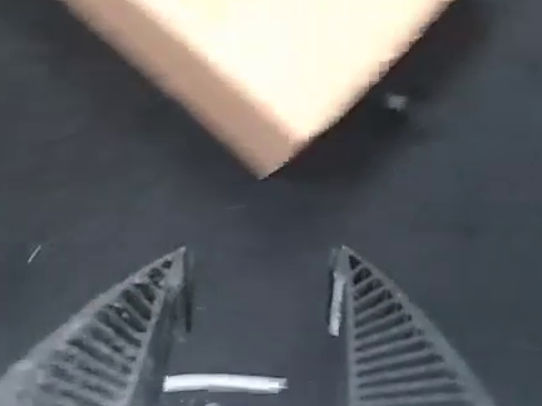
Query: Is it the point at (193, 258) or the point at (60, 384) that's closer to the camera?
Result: the point at (60, 384)
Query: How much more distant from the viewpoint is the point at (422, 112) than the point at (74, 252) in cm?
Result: approximately 3.6 centimetres
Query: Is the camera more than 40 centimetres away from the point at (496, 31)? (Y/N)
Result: N
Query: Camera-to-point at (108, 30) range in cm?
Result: approximately 23.0 centimetres
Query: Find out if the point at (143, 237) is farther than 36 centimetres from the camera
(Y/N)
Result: N
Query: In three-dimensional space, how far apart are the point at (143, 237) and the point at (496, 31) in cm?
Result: approximately 19.2 centimetres
